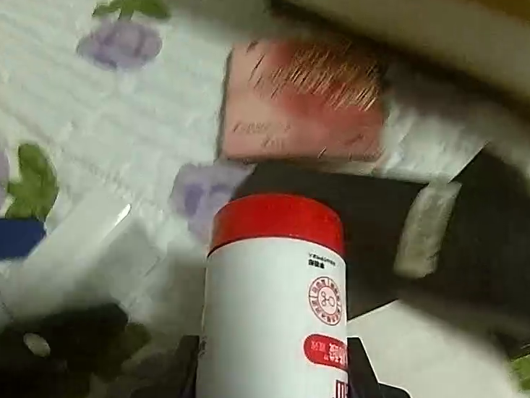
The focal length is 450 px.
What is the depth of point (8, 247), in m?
0.158
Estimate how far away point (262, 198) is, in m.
0.106
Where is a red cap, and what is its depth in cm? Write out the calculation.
Position in the image: (261, 215)
Opposite edges: (214, 221), (341, 225)
Span in pixels = √((341 − 214)² + (225 − 221)²) = 127 px
Actual span ≈ 3.1 cm
Depth = focal length × actual span / span in pixels = 450 × 3.1 / 127 = 11.0 cm
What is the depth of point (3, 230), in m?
0.155
